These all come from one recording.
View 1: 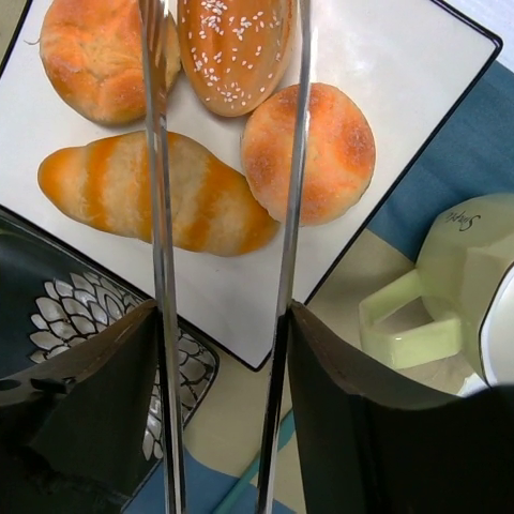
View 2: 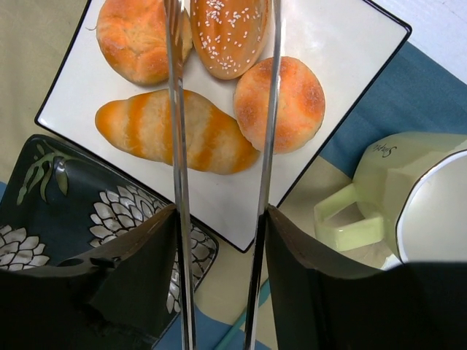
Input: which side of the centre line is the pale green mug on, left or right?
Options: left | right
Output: right
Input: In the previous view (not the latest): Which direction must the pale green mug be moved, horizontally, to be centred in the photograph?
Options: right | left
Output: left
